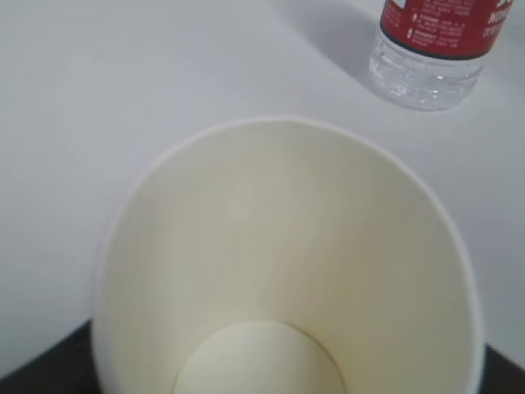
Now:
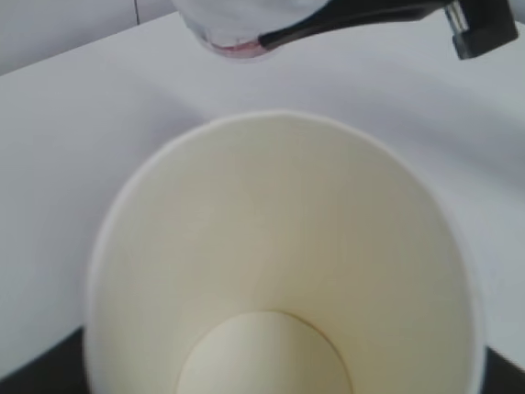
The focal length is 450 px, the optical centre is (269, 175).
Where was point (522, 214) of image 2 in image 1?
out of view
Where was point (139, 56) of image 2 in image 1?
out of view
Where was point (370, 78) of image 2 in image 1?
out of view
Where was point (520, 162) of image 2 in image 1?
out of view
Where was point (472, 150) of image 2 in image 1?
out of view
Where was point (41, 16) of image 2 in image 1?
out of view
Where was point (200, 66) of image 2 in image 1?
out of view
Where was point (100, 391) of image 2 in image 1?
on the gripper
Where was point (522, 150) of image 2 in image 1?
out of view
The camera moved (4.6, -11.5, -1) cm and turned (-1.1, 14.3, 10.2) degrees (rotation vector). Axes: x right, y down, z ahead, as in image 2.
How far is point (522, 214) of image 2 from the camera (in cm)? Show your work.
Match in image 1: out of view, so can't triangulate
Estimated depth ≈ 36.2 cm
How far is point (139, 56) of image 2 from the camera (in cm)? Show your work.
Match in image 1: out of view, so can't triangulate
Estimated depth ≈ 45.2 cm
